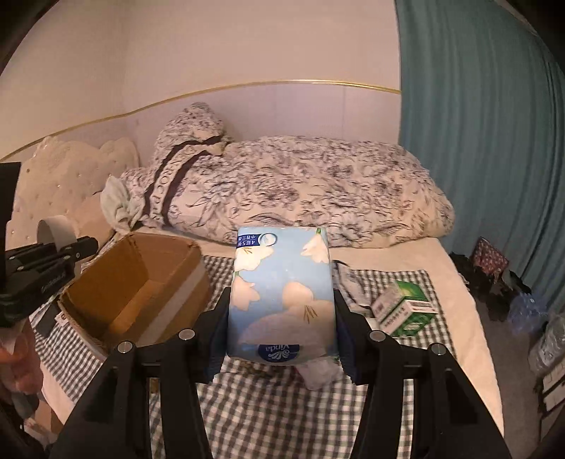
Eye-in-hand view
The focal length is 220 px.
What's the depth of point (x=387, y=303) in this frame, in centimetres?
35 cm
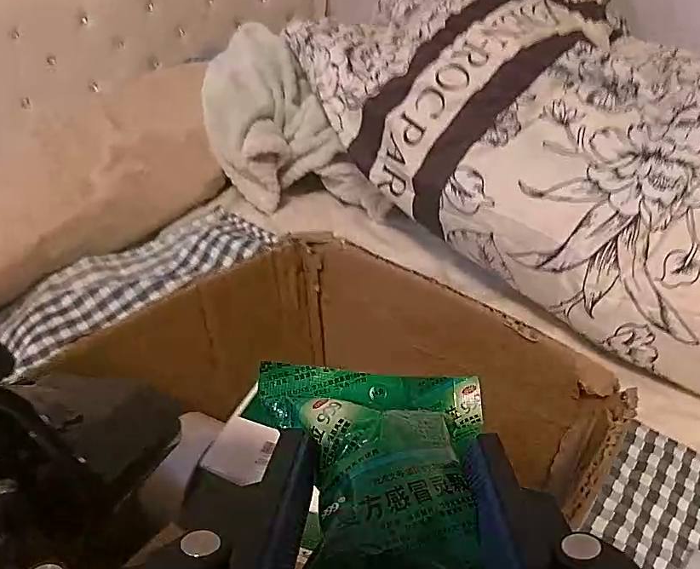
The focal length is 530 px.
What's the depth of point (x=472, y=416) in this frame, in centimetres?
12 cm
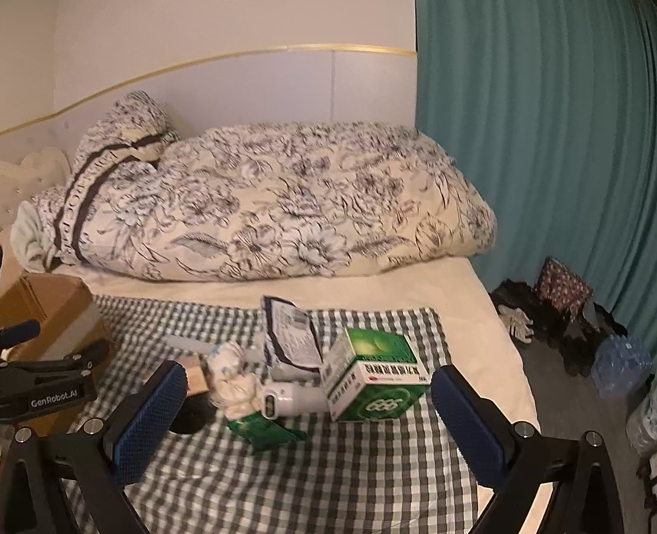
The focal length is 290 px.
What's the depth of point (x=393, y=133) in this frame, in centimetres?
75 cm
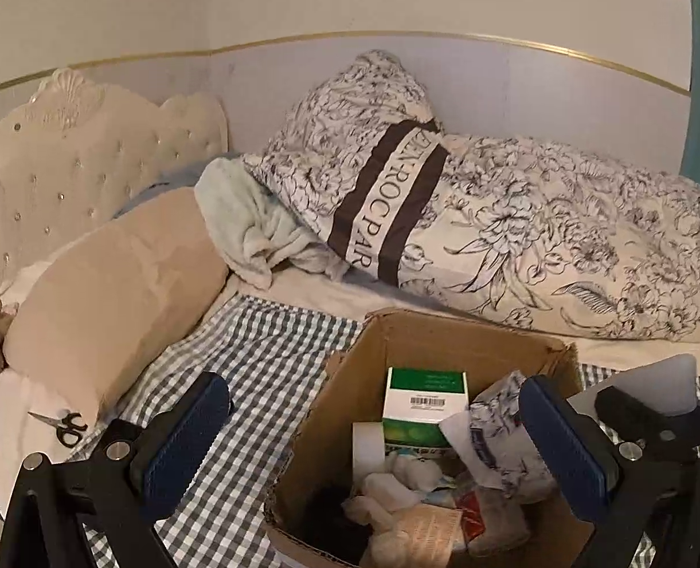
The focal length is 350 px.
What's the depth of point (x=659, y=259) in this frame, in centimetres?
51 cm
